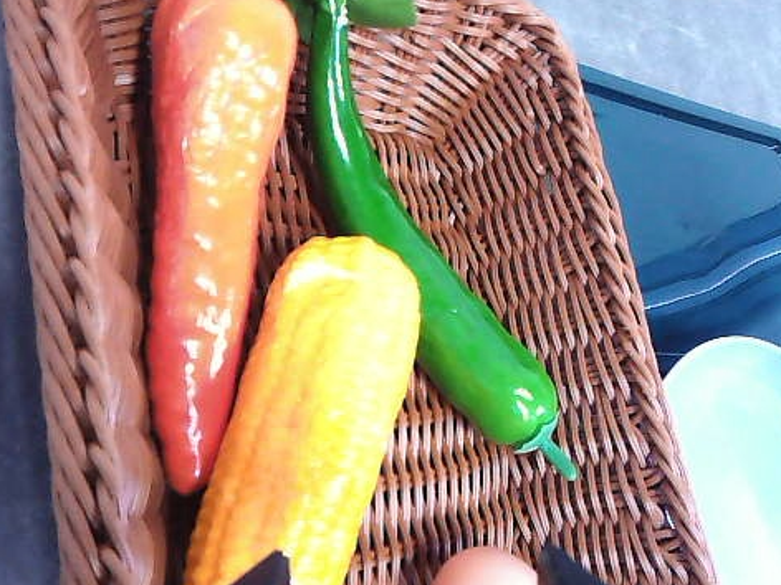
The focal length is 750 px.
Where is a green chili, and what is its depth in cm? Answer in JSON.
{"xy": [475, 362], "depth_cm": 25.4}
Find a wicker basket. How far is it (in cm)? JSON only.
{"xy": [472, 98], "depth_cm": 30.2}
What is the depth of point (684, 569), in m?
0.255
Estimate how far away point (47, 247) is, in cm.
16.7
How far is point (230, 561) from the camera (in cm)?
18.5
